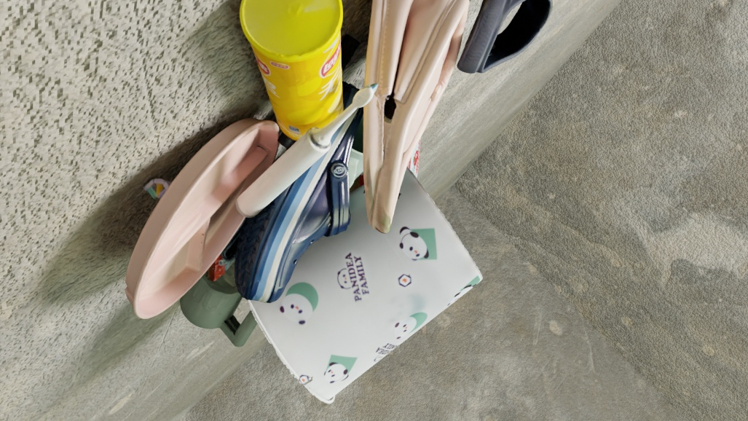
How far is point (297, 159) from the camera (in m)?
0.596
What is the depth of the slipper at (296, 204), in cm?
72.2
